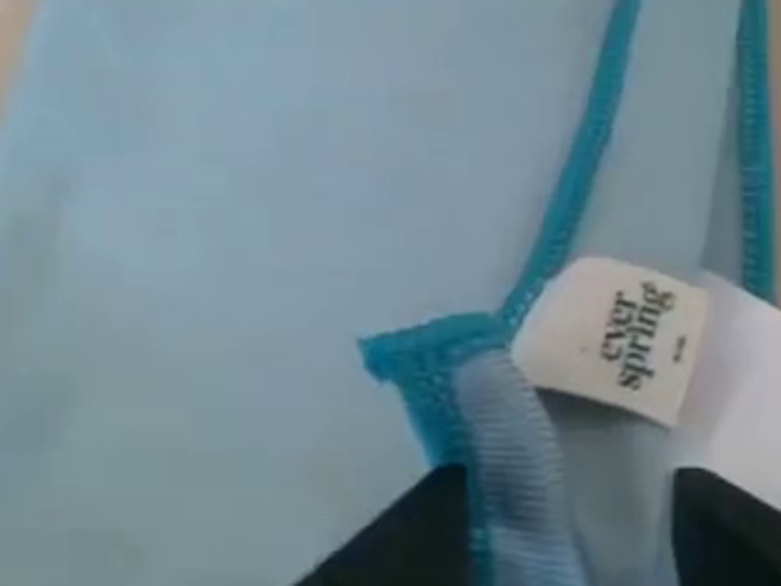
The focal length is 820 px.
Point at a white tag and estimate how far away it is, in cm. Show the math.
Location: (612, 331)
Endpoints: (531, 309), (694, 358)
Size in the image = sqrt((694 - 531)**2 + (358 - 309)**2) = 170 px
Actual size ~ 2.8 cm
Distance from the camera = focal length * actual size / size in the image = 820 * 2.8 / 170 = 13.5 cm
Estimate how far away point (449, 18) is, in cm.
17.4
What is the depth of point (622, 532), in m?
0.128
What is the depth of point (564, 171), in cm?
15.7
